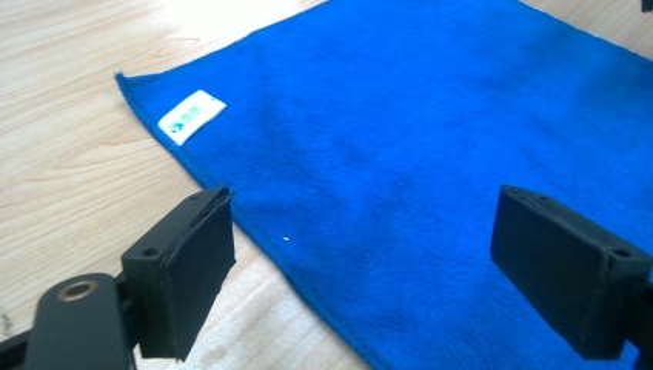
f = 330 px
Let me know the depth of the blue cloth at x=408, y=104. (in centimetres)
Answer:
20.4cm or so.
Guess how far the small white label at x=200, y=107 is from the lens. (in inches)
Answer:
The small white label at x=200, y=107 sits about 7.5in away.
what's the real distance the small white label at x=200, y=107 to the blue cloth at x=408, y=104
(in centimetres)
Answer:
It's about 12.3cm.
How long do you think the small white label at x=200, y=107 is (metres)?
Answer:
Maybe 0.034m.
